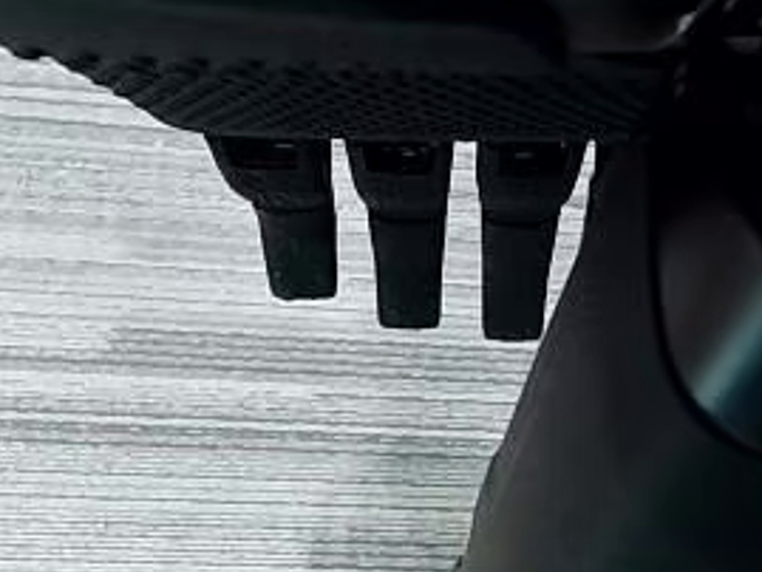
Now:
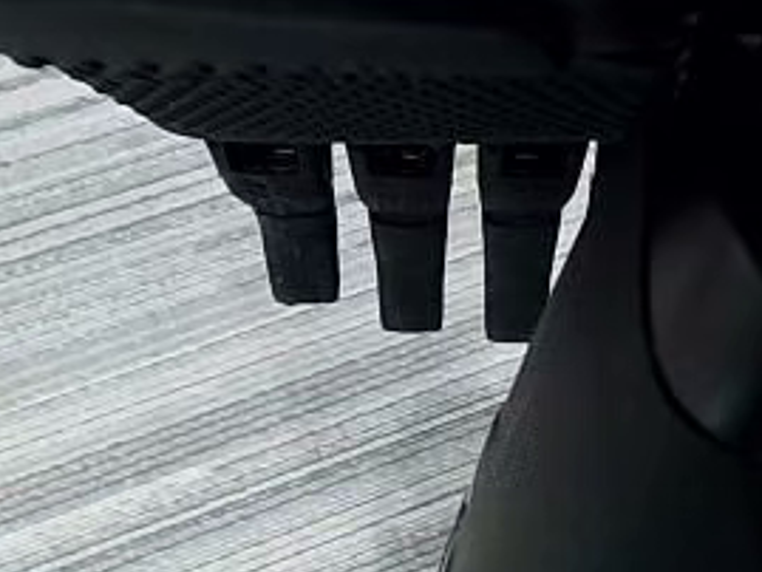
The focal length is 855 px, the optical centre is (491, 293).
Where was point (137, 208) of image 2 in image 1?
hidden
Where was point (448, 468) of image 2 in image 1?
hidden
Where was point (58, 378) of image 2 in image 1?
[211, 251]
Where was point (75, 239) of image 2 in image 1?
hidden
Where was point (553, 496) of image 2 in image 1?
on the gripper
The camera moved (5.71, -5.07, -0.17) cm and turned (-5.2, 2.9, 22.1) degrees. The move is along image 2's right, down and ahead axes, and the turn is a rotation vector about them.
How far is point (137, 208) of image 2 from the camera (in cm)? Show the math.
In image 1: hidden, so can't triangulate
Estimated depth ~ 54.2 cm
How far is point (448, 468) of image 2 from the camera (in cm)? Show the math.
In image 1: hidden, so can't triangulate
Estimated depth ~ 53.1 cm
